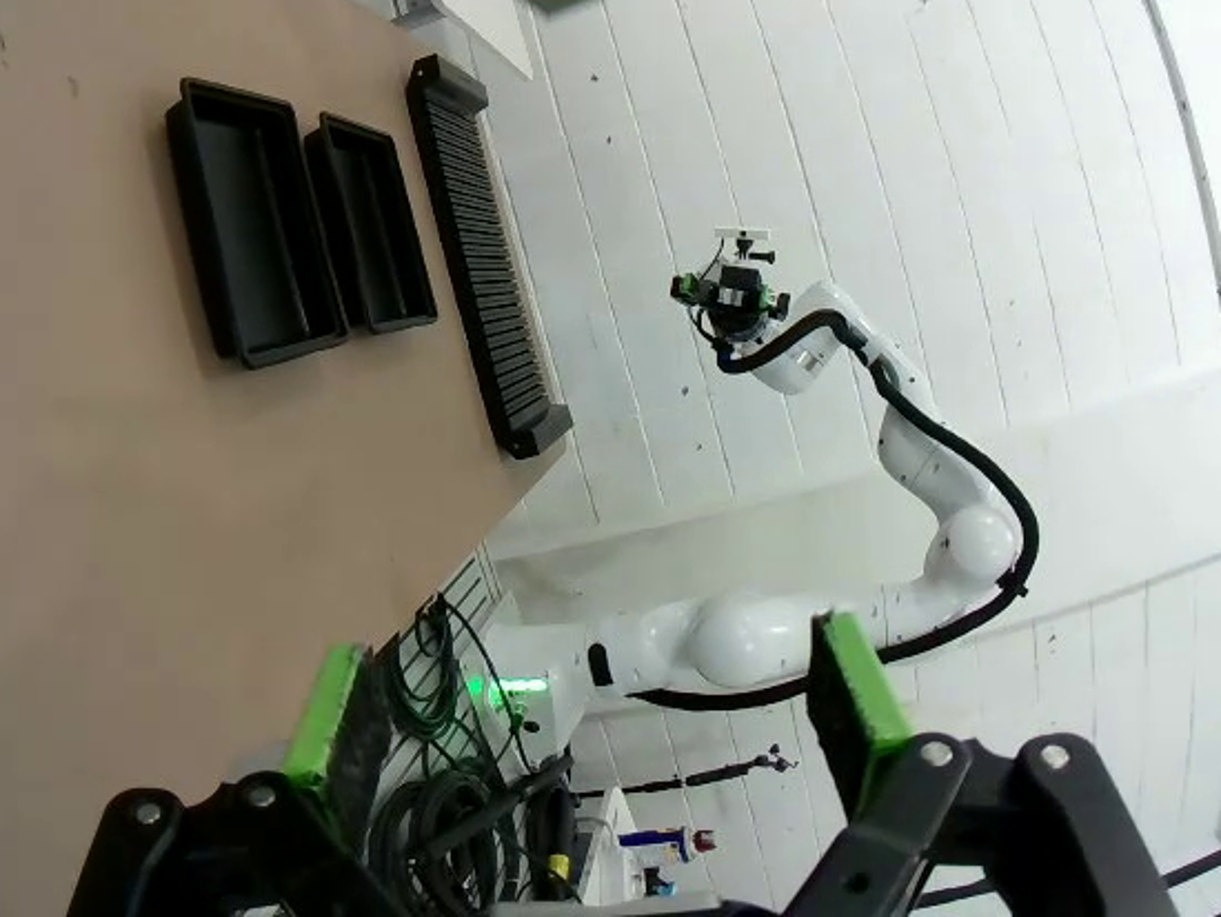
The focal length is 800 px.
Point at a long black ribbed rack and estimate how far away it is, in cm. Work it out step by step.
Position in the image: (447, 96)
Opposite edges: (434, 55), (538, 453)
Apparent size = √((538 - 434)² + (453 - 55)²) = 411 px
Physical size ≈ 47.7 cm
Depth = focal length · physical size / apparent size = 800 · 47.7 / 411 = 92.8 cm
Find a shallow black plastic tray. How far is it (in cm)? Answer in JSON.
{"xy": [245, 189], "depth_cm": 51.5}
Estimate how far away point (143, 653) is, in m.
0.34
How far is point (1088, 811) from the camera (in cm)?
8.1
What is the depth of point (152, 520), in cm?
36.8
